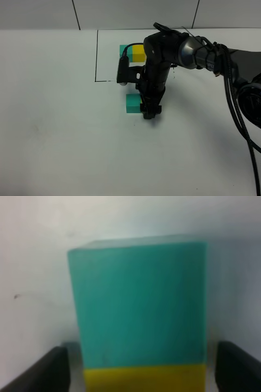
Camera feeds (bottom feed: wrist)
Operator: The distance from the gripper fingertips to the teal cube seen at (141, 304) is what? Measure in inches. Tell me briefly.
Robot: The teal cube seen at (141, 304) is located 1.6 in from the end effector's fingertips.
